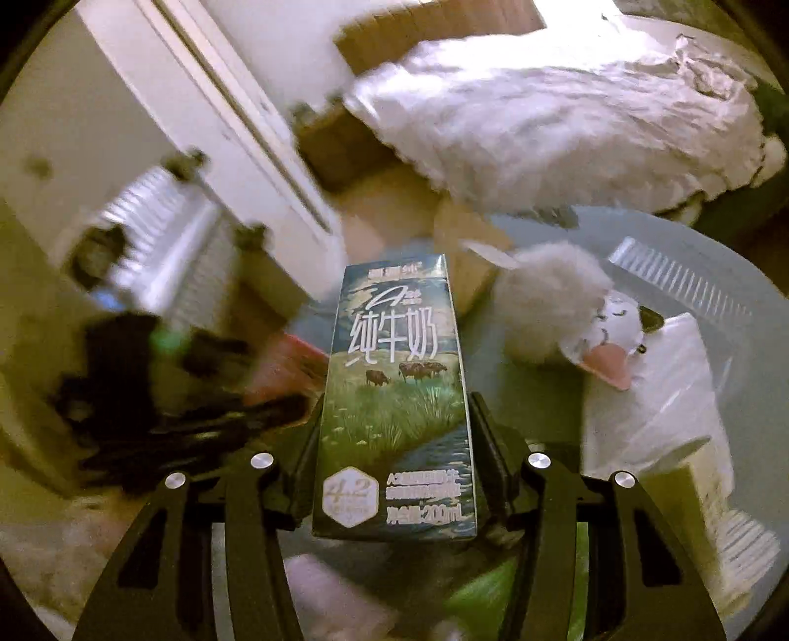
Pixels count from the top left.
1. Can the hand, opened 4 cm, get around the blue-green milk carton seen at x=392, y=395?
No.
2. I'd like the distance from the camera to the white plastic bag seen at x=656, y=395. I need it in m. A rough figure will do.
Estimated at 0.11 m.
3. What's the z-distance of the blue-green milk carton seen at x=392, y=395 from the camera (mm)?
I'd estimate 107 mm.
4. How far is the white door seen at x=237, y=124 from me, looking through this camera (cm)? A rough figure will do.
About 90 cm.
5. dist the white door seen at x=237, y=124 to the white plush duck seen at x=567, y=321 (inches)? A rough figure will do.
They're about 53 in apart.
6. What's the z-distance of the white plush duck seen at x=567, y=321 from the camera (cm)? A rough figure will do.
Around 13 cm.
